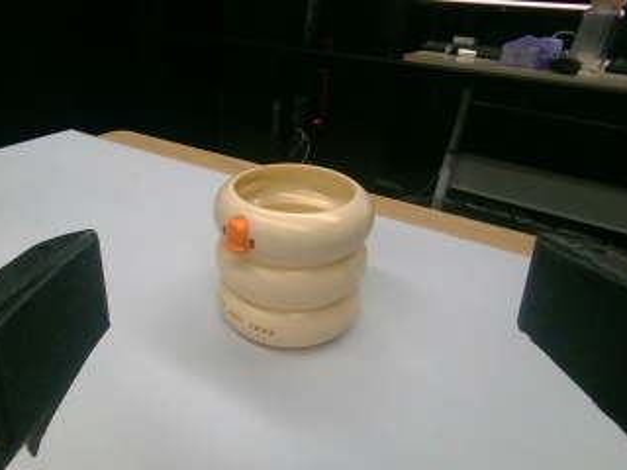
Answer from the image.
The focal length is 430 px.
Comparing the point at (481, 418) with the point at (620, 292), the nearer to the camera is the point at (620, 292).
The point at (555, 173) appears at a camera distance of 1586 millimeters.
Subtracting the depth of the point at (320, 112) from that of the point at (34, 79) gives -885 millimeters.
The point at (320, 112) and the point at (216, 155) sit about 1550 millimeters from each other.
